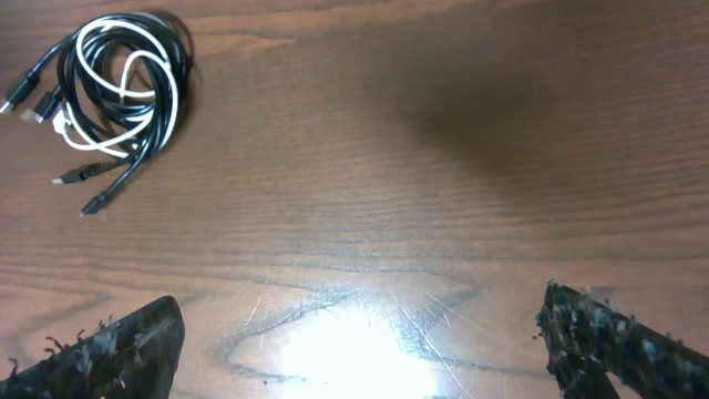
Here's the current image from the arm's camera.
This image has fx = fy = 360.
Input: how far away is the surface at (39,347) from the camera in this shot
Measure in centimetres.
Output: approx. 29.0 cm
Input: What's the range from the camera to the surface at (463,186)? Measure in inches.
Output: approx. 9.1 in
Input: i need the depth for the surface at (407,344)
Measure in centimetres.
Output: approx. 23.3 cm
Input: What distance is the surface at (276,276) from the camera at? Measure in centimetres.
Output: approx. 25.2 cm
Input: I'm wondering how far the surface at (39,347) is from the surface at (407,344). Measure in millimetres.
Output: approx. 297 mm
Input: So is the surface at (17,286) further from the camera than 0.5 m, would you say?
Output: nope
